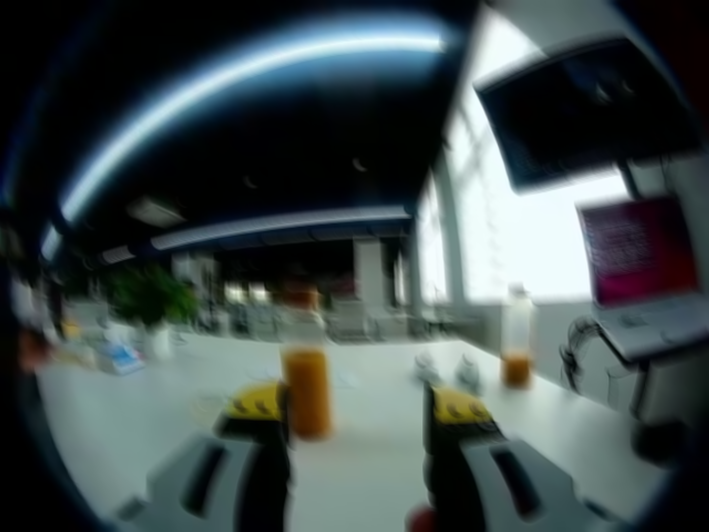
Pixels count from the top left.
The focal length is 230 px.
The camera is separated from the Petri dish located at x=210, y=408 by 1.0 feet.
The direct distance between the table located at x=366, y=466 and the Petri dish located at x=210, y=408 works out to 1.0 feet.
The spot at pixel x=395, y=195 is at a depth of 12.5 feet.
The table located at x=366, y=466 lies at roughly 0.7 feet from the camera.
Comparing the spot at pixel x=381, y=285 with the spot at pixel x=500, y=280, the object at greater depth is the spot at pixel x=381, y=285.
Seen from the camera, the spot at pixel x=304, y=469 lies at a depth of 0.6 feet.
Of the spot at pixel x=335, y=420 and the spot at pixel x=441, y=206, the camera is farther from the spot at pixel x=441, y=206.
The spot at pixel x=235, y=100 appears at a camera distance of 5.1 feet.
